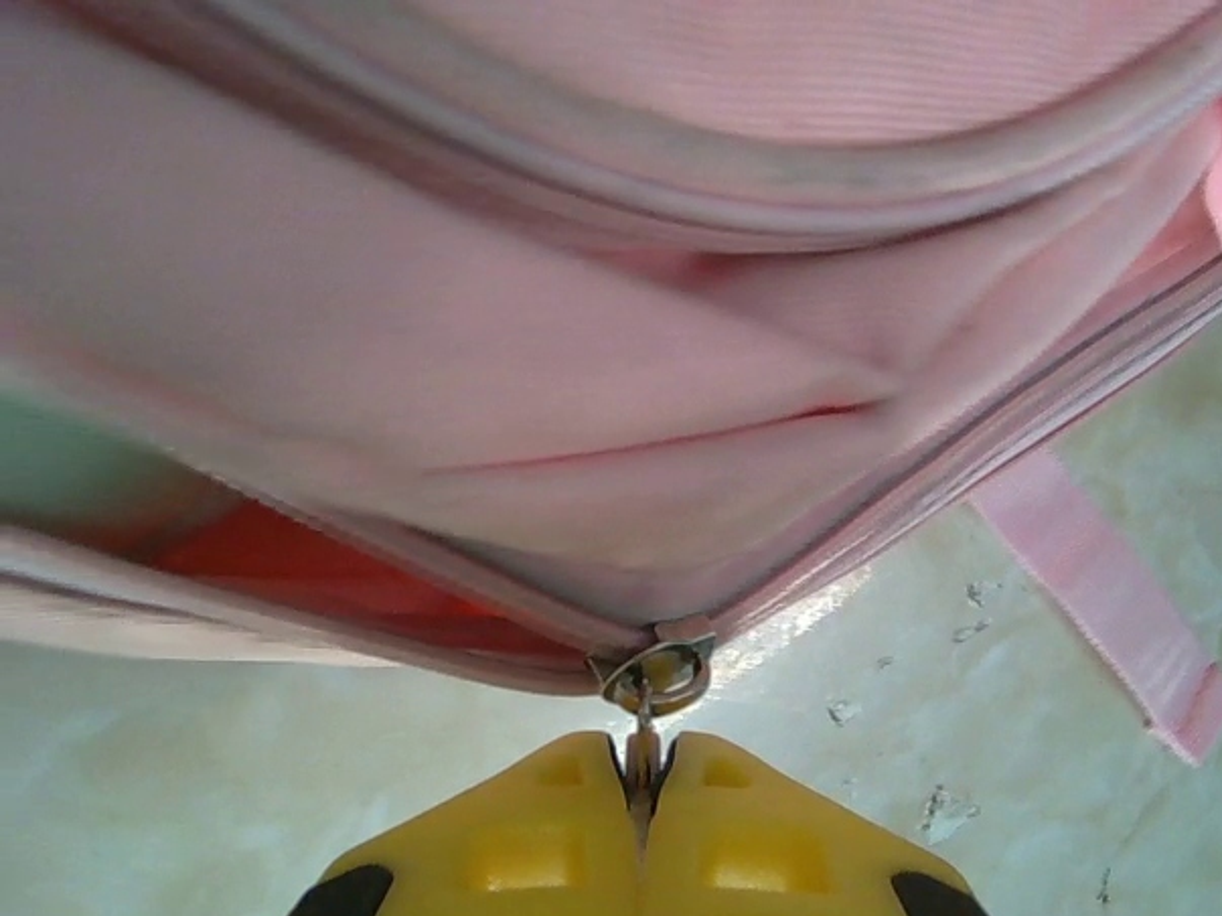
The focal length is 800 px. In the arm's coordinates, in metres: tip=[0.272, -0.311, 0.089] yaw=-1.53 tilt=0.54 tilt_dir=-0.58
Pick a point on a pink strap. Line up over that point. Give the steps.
Pink strap: pixel (1075, 552)
Spot straight below the gripper: (523, 653)
Error right in the image ~ 0.142 m
Error up in the image ~ 0.017 m
Image right, in the arm's axes = (cos(yaw), sin(yaw)) = (cos(-1.53), sin(-1.53)) = (0.041, -0.999)
Image up, in the arm's axes = (-sin(yaw), cos(yaw)) = (0.999, 0.041)
Move = error right * image right + error up * image up = 0.142 * (0.041, -0.999) + 0.017 * (0.999, 0.041) = (0.023, -0.141) m
Goal = tip + move = (0.272, -0.311) + (0.023, -0.141) = (0.295, -0.452) m
Length of the move = sqrt(0.023**2 + (-0.141)**2) = 0.143 m
Lined up before moving (within 0.02 m)? 0.143 >= 0.02, so no
